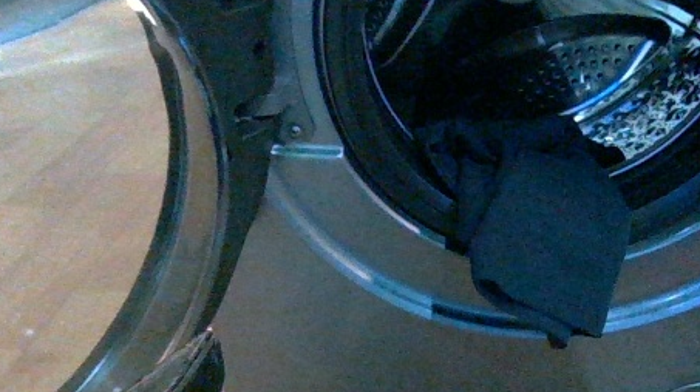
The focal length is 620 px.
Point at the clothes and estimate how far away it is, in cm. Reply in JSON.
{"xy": [543, 239], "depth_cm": 51.4}
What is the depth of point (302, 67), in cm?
43.3
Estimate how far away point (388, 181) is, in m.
0.532
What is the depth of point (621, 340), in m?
0.582
